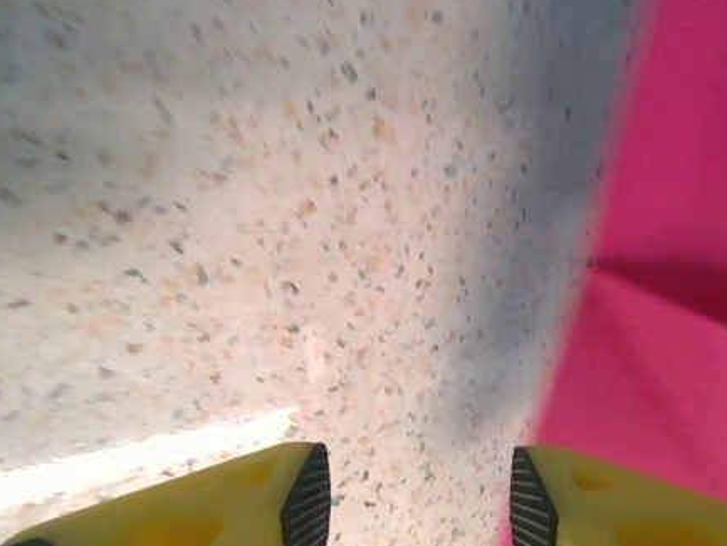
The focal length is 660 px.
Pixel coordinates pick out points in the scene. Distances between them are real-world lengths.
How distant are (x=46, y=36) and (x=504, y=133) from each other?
11.5cm

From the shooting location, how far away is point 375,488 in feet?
0.625

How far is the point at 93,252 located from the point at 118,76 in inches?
1.35

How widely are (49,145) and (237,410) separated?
0.073 m

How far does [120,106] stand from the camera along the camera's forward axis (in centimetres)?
12.6

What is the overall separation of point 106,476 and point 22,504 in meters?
0.016

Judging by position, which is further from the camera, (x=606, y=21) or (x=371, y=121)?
(x=606, y=21)

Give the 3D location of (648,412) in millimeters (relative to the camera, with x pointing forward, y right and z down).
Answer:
(151, 67, 33)

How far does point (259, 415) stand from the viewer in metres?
0.163

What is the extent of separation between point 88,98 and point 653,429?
14.1cm

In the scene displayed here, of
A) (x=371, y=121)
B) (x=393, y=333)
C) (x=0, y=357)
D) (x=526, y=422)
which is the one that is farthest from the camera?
(x=526, y=422)

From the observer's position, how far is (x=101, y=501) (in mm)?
147

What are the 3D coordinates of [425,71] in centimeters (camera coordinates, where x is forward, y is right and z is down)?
(16.0, 1.6, -5.0)

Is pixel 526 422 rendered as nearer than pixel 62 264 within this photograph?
No

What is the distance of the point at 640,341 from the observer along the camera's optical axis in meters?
0.150

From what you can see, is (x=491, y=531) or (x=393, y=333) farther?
(x=491, y=531)

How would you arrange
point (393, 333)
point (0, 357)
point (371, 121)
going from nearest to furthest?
1. point (0, 357)
2. point (371, 121)
3. point (393, 333)

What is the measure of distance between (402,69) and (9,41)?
83mm

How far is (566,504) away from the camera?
70mm

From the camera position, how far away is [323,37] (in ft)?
0.470

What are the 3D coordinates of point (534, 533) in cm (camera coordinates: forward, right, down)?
(7.9, 2.1, 3.1)

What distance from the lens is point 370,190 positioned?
0.161 metres

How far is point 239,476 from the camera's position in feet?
0.261
